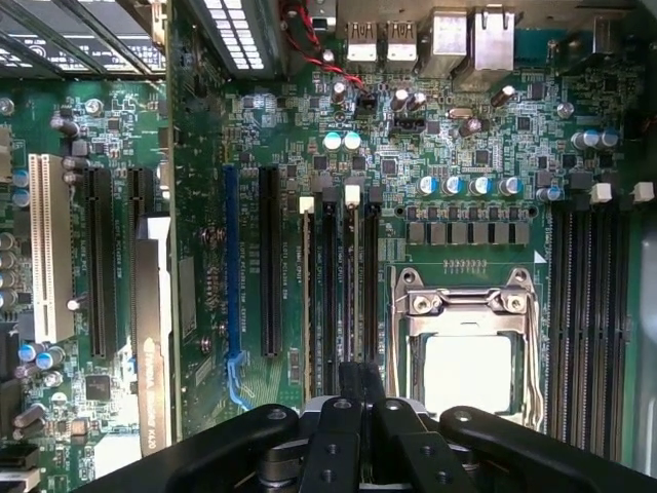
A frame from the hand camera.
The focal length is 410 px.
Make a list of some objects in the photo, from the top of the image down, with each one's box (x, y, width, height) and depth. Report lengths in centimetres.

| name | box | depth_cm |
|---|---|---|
| cylindrical capacitor | [332, 81, 15, 24] | 18.4 |
| cylindrical capacitor | [491, 85, 24, 23] | 18.5 |
| cylindrical capacitor | [390, 89, 19, 23] | 18.4 |
| cylindrical capacitor | [407, 92, 20, 20] | 18.5 |
| cylindrical capacitor | [50, 116, 30, 22] | 18.5 |
| cylindrical capacitor | [458, 118, 23, 20] | 18.7 |
| cylindrical capacitor | [571, 130, 29, 21] | 19.1 |
| cylindrical capacitor | [343, 131, 18, 21] | 18.7 |
| cylindrical capacitor | [323, 131, 19, 21] | 18.8 |
| white PCI slot | [29, 154, 45, 189] | 17.9 |
| black RAM slot | [259, 167, 23, 190] | 19.3 |
| black RAM slot | [84, 168, 34, 189] | 18.9 |
| black expansion slot | [126, 168, 29, 188] | 18.9 |
| cylindrical capacitor | [418, 176, 19, 20] | 19.2 |
| cylindrical capacitor | [498, 177, 25, 19] | 19.2 |
| cylindrical capacitor | [468, 177, 25, 19] | 19.0 |
| cylindrical capacitor | [440, 177, 23, 18] | 19.2 |
| cylindrical capacitor | [17, 342, 29, 21] | 18.8 |
| cylindrical capacitor | [35, 346, 30, 24] | 19.0 |
| cylindrical capacitor | [13, 403, 33, 25] | 19.5 |

